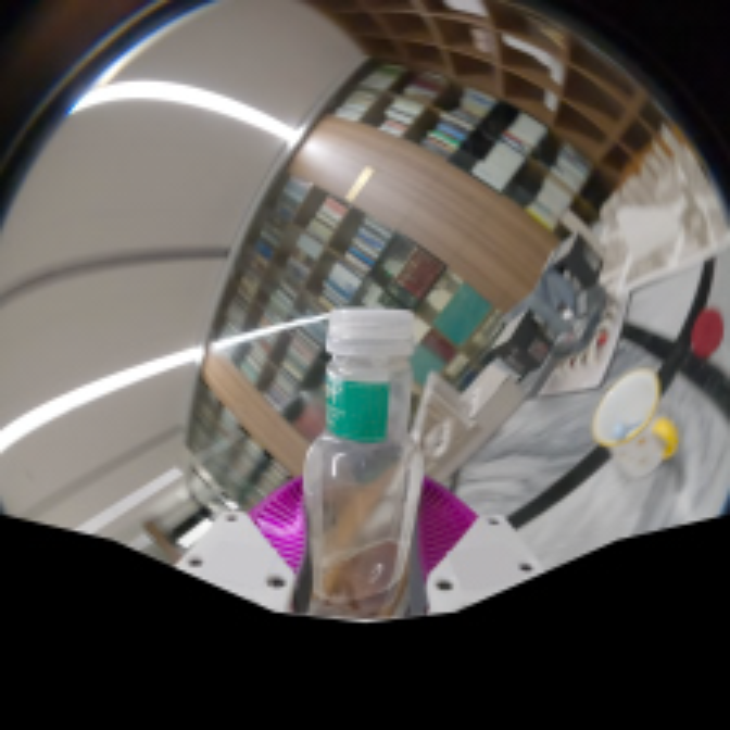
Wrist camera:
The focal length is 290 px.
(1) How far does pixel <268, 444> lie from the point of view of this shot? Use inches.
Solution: 133.5 in
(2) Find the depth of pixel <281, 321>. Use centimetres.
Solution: 279.9 cm
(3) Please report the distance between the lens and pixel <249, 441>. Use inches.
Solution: 142.4 in
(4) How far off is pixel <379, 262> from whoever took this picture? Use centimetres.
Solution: 224.7 cm
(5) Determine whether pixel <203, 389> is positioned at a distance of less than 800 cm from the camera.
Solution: yes
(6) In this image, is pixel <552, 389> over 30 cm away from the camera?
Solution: yes
